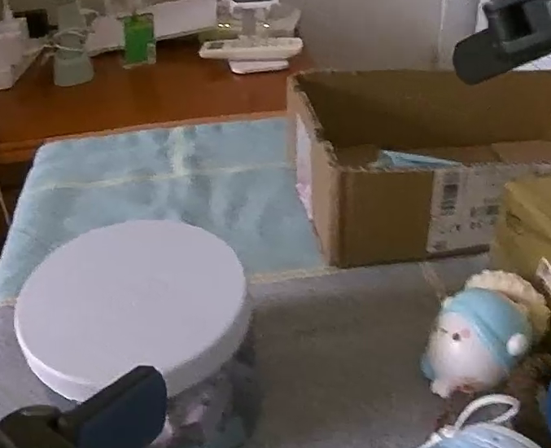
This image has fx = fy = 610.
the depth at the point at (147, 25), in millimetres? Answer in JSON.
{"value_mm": 784}
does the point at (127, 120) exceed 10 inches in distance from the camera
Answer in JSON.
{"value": true}
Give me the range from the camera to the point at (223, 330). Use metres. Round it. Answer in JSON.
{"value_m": 0.22}
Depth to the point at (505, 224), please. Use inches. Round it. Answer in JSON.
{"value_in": 13}
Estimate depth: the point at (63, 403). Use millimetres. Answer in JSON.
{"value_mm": 217}
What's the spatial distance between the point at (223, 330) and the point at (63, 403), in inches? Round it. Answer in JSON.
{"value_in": 3}
